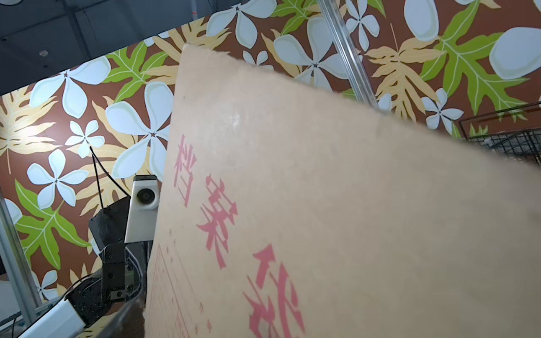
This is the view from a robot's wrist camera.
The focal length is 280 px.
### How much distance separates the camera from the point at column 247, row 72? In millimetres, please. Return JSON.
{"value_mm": 88}

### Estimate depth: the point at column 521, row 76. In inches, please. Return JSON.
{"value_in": 18.5}

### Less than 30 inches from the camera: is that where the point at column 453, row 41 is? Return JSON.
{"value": true}

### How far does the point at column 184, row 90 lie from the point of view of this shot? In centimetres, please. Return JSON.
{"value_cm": 12.9}

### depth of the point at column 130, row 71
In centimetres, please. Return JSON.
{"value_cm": 72.3}

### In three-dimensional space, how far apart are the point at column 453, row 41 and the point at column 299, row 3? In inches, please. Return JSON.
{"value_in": 17.6}

